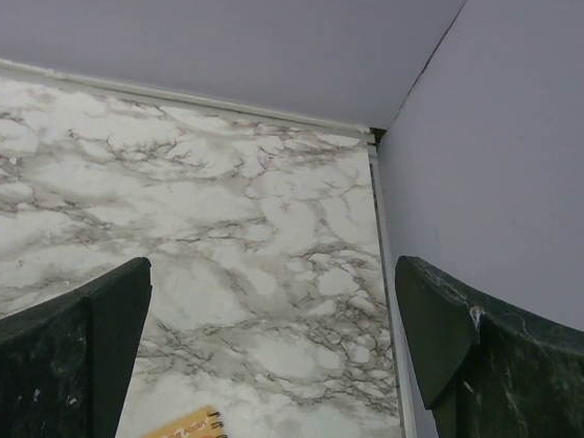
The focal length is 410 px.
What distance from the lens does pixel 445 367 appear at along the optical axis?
10.6 centimetres

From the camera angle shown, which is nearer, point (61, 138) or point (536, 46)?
point (536, 46)

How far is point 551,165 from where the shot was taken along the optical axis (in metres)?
0.382

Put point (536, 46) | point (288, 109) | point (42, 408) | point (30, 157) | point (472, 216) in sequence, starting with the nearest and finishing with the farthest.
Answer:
point (42, 408), point (536, 46), point (472, 216), point (30, 157), point (288, 109)

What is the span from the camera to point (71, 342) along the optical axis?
0.302 ft

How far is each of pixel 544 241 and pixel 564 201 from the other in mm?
41

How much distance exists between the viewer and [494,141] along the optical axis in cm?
46.2

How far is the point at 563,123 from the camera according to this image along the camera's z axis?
1.227ft

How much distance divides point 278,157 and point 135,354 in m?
0.534

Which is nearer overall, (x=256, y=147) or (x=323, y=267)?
(x=323, y=267)

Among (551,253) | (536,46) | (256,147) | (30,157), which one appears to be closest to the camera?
(551,253)

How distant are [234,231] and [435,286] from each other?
464 mm

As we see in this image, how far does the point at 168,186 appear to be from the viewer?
57.2cm

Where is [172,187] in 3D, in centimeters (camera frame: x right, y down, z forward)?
(-16.6, -4.4, 57.2)

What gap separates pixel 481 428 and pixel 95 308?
0.307 feet

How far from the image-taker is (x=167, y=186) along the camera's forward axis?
57.1 centimetres

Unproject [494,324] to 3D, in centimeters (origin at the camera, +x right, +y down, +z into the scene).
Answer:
(4.2, 2.2, 8.4)

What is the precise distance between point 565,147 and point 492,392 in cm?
36.8

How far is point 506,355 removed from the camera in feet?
0.252

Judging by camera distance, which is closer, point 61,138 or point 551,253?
point 551,253

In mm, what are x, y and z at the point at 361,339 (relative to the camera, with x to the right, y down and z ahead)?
(89, 153, 527)

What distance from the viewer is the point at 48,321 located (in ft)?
0.285

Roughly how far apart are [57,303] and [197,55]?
0.593 m
